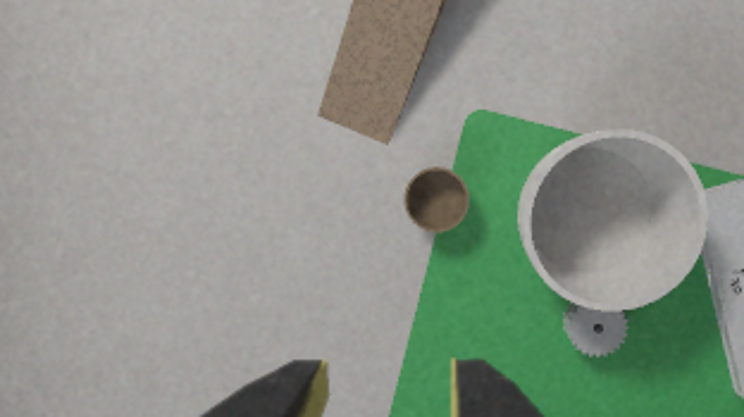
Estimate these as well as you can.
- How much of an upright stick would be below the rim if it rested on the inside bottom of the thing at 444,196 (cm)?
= 2
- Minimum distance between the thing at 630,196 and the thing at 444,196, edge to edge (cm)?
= 3
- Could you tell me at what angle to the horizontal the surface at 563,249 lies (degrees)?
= 1
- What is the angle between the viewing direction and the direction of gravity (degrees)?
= 9
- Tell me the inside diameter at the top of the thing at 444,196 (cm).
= 4
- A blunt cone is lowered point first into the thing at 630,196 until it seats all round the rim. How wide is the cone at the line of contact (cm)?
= 10
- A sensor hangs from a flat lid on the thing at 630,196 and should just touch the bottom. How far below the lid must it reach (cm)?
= 6
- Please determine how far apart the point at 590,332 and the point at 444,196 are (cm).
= 14
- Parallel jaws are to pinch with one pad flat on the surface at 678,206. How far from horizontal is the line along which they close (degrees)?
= 4
